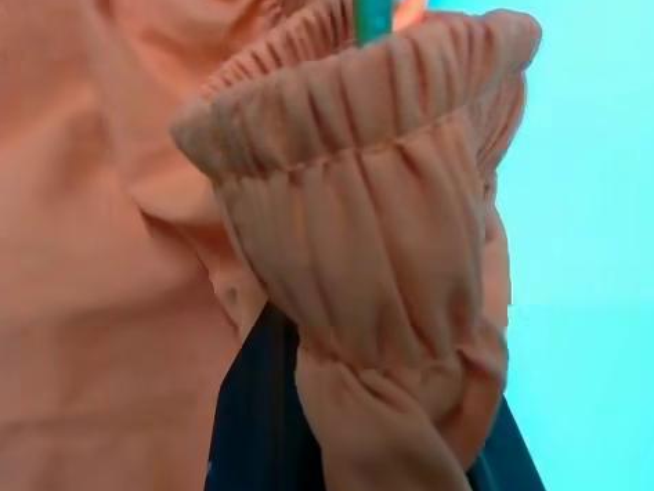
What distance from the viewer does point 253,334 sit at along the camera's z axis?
6.9cm

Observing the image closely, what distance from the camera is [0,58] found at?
110 millimetres

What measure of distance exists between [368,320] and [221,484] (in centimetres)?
2.3

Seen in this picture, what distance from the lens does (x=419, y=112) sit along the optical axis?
0.055 metres

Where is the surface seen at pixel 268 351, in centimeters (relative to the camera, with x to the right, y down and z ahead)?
(-0.7, 1.3, 6.6)

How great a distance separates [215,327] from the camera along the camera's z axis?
10.0 cm

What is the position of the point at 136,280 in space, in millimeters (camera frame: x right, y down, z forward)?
(-35, 6, 97)

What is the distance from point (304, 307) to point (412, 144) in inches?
0.82

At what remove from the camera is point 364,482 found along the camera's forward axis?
0.189 feet

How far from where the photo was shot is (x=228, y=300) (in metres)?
0.097

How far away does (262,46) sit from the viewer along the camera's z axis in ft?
0.217

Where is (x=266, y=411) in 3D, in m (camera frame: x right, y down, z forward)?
(-0.007, 0.018, 0.061)

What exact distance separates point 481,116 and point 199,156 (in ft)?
0.104

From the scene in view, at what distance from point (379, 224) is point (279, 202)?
0.011 meters

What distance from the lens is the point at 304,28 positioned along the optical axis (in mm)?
66

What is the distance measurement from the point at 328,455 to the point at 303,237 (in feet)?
0.076

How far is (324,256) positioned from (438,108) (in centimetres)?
1.9

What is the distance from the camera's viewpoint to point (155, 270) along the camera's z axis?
0.322ft
